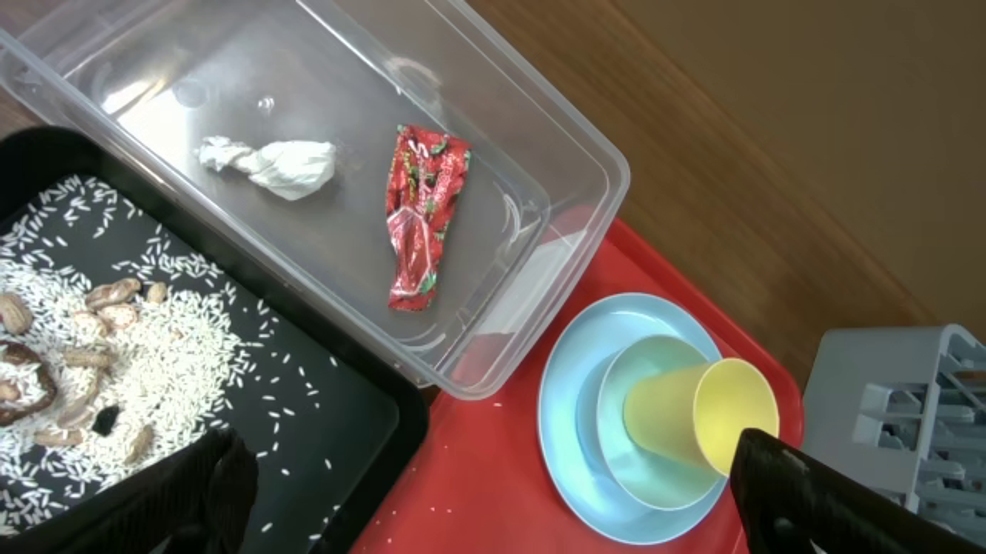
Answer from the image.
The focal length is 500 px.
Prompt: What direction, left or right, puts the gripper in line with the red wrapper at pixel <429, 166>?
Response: left

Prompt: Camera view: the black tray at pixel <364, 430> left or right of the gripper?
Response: left

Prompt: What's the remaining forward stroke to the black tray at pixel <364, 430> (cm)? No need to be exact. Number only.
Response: 17

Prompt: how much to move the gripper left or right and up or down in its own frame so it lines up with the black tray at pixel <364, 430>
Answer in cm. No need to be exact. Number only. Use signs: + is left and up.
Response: [+8, -16]

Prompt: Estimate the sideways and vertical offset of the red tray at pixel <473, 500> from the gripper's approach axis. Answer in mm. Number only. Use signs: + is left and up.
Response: [+13, -211]

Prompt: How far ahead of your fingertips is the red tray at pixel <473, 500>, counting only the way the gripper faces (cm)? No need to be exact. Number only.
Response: 17

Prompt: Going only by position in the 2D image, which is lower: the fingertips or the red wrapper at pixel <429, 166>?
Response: The fingertips

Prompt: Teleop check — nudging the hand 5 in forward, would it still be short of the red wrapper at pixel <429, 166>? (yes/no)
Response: Yes

